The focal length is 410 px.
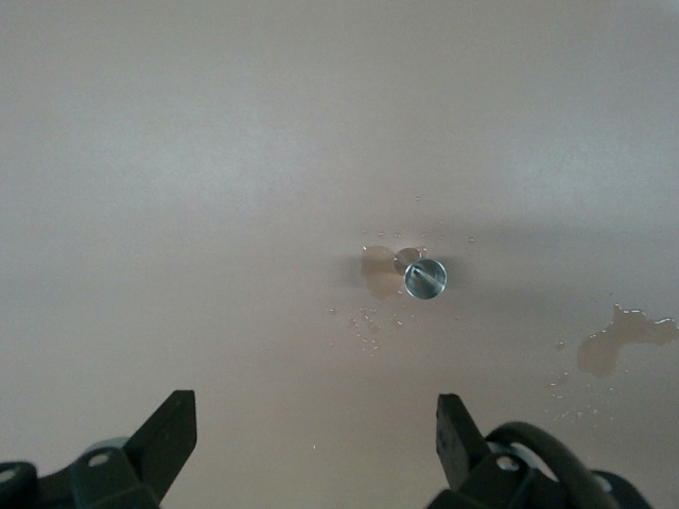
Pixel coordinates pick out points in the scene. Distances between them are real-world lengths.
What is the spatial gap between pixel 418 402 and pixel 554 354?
21.2 cm

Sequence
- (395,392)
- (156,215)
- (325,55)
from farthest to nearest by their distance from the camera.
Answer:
1. (395,392)
2. (156,215)
3. (325,55)

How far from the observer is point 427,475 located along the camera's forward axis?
0.635 metres

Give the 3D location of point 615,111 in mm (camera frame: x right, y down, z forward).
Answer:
(368, -198, 548)

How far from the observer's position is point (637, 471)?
2.074 feet

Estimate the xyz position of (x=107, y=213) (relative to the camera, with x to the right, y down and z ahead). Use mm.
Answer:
(-331, -64, 575)

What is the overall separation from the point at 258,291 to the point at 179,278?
4.50 inches

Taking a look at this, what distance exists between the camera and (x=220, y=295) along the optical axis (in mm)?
593

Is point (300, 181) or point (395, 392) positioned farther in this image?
point (395, 392)

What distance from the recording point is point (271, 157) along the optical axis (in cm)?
56.1

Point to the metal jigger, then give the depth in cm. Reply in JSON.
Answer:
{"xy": [424, 278], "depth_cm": 47.1}

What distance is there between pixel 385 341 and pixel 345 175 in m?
0.246

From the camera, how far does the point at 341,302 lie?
59.3 cm

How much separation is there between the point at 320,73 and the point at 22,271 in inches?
20.10

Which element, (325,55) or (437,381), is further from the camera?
(437,381)

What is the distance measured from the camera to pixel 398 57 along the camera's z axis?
540mm

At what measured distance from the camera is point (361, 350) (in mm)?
604

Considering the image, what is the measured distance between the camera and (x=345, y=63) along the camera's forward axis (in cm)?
54.1
